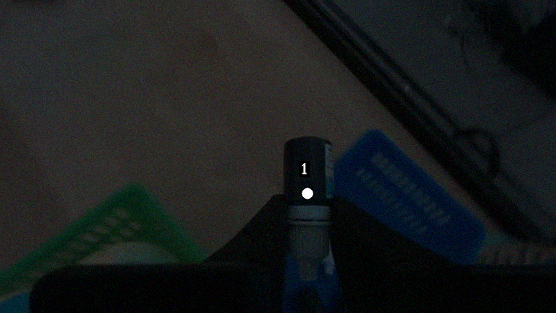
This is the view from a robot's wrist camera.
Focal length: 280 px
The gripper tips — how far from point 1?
15 millimeters
